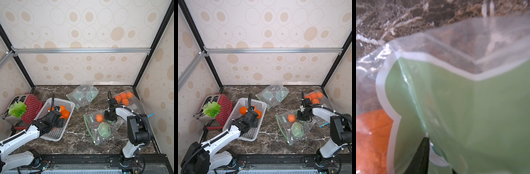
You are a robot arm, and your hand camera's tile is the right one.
(1) How much distance separates the camera from the spot at (367, 10)?
Solution: Its depth is about 9.4 centimetres.
(2) Find out if the spot at (467, 28) is farther than 3.6 centimetres from the camera
(yes/no)
Solution: yes
(3) please estimate depth for the spot at (428, 153)
Solution: Maybe 7.9 centimetres.
(4) distance from camera to the spot at (457, 39)?
Solution: Roughly 8.6 centimetres from the viewpoint.
(5) How far does the camera sit from the spot at (524, 17)?
Solution: The camera is 7.4 centimetres from the spot at (524, 17).
(6) Tell me the distance from the camera to the spot at (440, 47).
Solution: I'd estimate 9.0 centimetres.
